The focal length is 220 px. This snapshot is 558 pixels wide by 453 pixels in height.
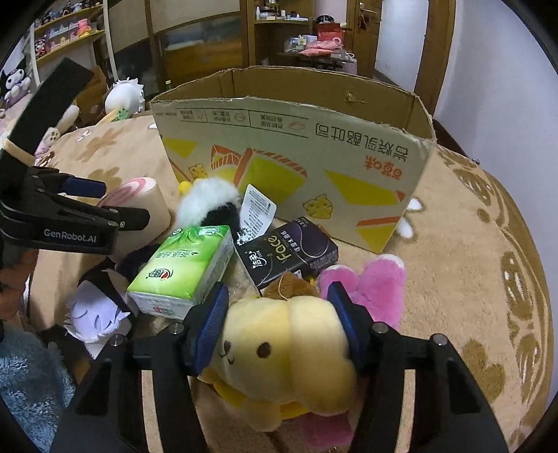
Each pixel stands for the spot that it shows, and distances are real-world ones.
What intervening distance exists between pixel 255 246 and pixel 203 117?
0.356 ft

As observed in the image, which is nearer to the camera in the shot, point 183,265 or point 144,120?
point 183,265

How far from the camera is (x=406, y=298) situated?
0.145 meters

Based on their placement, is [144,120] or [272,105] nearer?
[272,105]

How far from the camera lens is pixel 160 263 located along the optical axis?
126mm

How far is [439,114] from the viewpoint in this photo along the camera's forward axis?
4.334 feet

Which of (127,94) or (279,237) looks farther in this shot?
(127,94)

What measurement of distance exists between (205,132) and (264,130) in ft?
0.186

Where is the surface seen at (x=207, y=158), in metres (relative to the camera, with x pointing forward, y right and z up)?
(0.179, -0.063, 0.066)

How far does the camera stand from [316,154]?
0.424 ft

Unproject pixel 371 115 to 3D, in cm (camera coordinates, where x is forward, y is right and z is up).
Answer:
(20.5, 10.7, 13.4)

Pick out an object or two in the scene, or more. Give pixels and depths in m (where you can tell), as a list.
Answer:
- black-and-white plush (93, 307)
- green tissue pack (184, 268): 0.122 m
- pink plush (369, 285): 0.104 m
- yellow dog plush (289, 352): 0.070 m

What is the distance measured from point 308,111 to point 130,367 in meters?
0.147

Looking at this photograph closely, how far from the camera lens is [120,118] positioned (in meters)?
0.642

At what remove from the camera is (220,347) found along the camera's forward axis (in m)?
0.082

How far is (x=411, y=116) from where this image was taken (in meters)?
0.176

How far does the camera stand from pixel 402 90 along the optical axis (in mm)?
165

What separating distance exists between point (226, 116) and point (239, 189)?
0.237 ft
